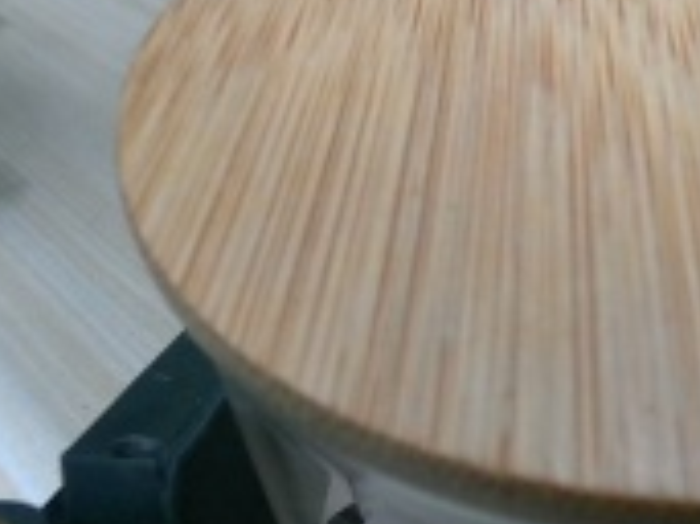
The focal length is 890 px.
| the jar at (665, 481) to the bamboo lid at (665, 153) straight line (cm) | 2.6 |
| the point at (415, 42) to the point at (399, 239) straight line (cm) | 2.3 |
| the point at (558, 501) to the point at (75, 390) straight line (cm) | 17.1 |
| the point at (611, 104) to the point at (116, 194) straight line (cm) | 19.7 |
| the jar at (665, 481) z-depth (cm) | 4.3 |
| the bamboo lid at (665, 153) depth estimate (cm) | 6.0 |
